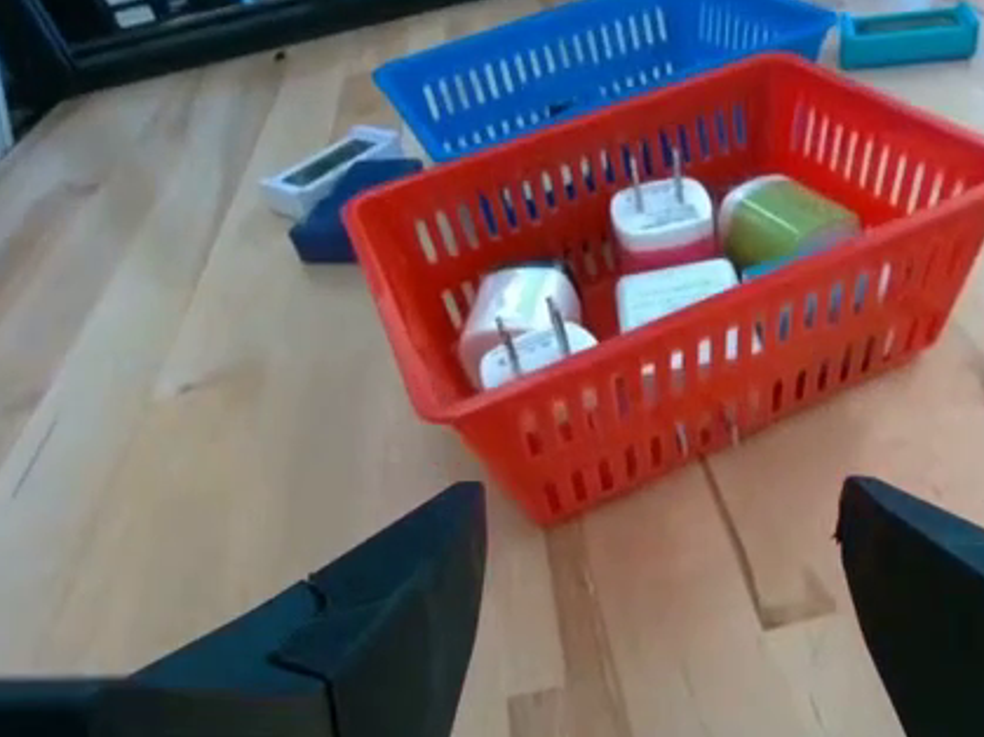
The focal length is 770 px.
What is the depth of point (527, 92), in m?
0.341
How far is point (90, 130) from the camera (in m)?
0.513
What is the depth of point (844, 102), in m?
0.229
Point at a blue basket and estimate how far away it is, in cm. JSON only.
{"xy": [602, 48], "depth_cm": 34.6}
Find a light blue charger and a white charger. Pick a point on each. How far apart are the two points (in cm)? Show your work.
Light blue charger: pixel (905, 36), depth ~ 35.8 cm
White charger: pixel (299, 186), depth ~ 36.4 cm
Difference across the image ~ 29.6 cm
Depth difference = 36.4 - 35.8 = 0.6 cm
Distance = sqrt(difference across the image**2 + depth difference**2) = sqrt(29.6**2 + 0.6**2) = 29.6 cm
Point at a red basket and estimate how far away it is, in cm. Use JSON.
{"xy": [576, 433], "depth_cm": 17.2}
